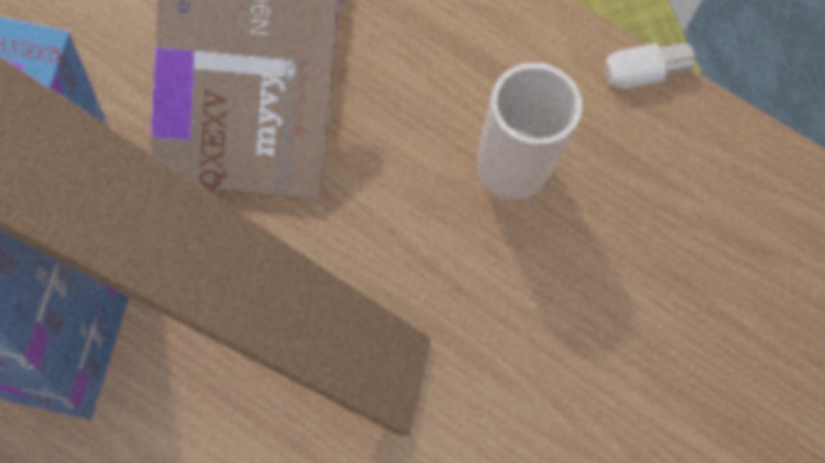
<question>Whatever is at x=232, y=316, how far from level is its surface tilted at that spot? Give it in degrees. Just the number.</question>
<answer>52</answer>
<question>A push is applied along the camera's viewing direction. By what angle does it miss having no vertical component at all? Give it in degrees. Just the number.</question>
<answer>68</answer>
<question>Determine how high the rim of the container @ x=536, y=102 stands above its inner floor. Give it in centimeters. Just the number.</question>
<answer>5.4</answer>
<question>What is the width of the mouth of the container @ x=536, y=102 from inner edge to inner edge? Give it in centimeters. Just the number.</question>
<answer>3.3</answer>
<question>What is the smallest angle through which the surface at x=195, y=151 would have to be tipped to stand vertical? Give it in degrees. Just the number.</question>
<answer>57</answer>
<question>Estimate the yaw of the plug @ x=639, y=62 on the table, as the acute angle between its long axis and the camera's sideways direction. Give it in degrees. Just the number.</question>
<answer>13</answer>
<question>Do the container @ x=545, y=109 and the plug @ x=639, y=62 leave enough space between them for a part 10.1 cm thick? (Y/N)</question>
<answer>N</answer>
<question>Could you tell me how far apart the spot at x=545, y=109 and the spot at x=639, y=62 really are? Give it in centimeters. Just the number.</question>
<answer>6.5</answer>
